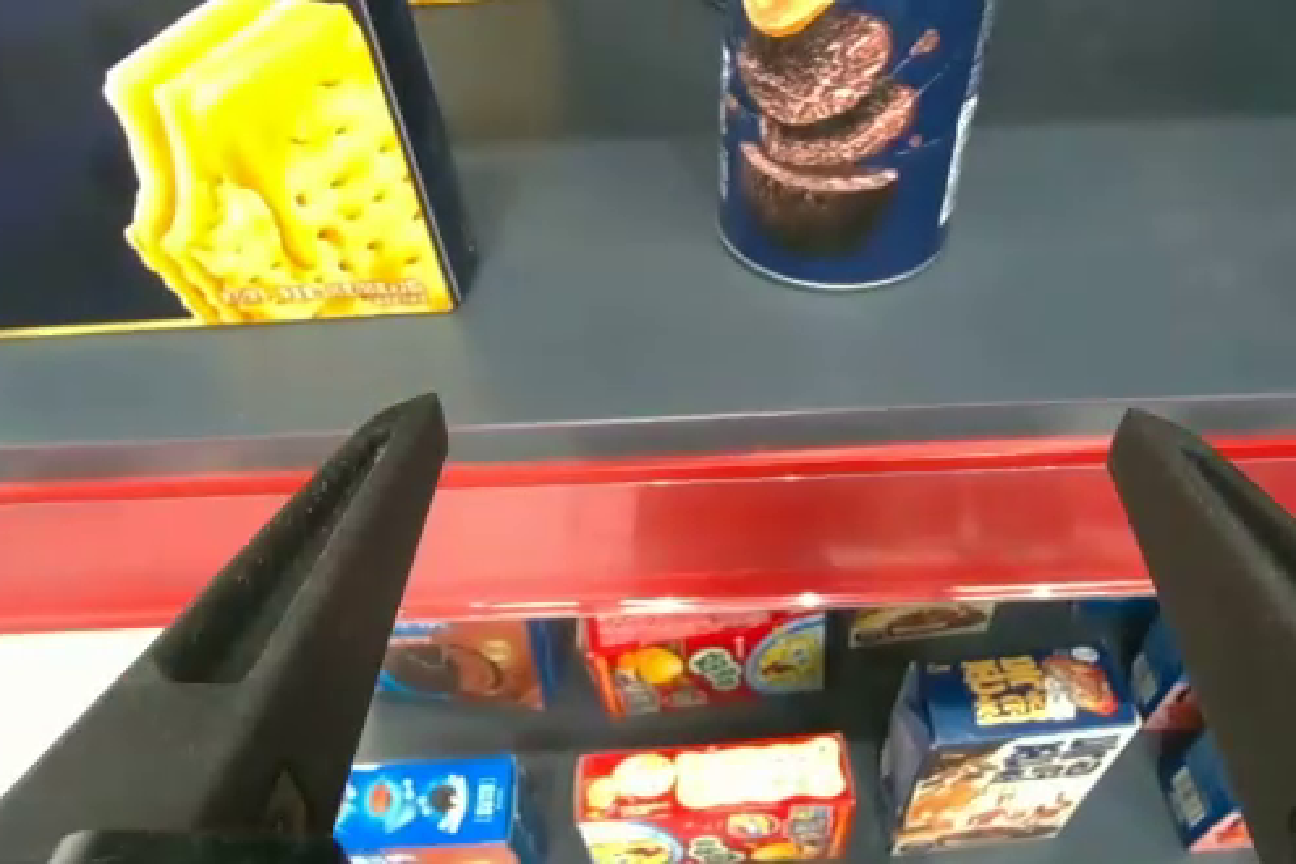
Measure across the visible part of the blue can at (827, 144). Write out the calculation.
Physical span: about 6.2 cm
Edge pixels: (723, 144), (964, 144)
Span in the image = 964 - 723 = 241 px
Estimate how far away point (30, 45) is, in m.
0.19
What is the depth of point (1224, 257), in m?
0.24
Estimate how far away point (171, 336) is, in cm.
23.7
